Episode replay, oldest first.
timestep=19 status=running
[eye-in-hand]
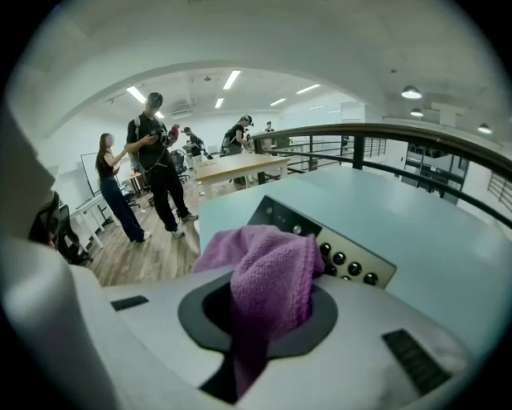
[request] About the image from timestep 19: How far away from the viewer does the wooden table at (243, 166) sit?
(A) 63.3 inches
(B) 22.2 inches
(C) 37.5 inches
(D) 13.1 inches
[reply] C
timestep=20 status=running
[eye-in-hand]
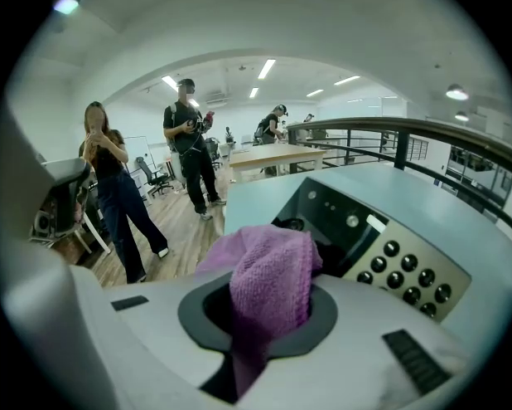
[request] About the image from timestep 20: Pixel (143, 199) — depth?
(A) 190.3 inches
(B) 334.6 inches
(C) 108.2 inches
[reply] C
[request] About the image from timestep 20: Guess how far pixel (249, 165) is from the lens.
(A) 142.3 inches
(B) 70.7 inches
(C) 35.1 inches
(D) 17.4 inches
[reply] C
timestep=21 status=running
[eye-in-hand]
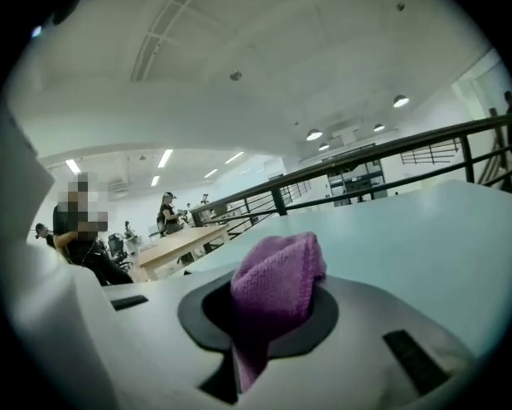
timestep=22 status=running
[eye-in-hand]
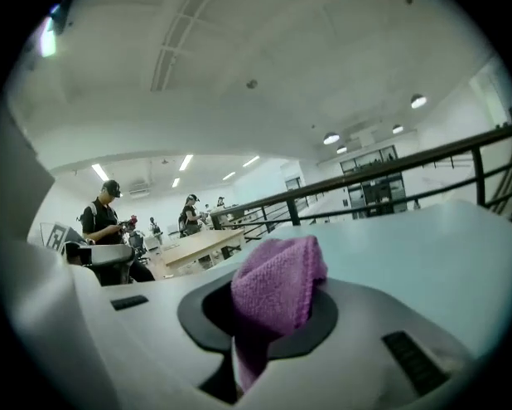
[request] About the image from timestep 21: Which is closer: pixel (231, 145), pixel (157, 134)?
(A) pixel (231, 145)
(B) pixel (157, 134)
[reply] B
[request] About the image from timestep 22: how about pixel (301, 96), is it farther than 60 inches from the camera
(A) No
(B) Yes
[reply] B
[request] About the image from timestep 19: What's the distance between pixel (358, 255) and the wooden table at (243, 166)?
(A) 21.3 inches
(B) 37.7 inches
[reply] B
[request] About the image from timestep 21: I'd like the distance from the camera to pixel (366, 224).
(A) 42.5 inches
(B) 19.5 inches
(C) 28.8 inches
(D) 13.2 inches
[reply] D
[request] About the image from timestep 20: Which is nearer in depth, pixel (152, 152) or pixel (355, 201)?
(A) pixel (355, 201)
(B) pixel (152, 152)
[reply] A
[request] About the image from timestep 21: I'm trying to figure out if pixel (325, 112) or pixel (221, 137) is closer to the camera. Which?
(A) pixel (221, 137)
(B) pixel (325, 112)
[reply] A
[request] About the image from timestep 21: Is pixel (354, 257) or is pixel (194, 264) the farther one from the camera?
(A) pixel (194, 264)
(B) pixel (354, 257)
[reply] A
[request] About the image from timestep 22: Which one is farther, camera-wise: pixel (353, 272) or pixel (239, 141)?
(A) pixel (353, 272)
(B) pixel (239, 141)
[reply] B
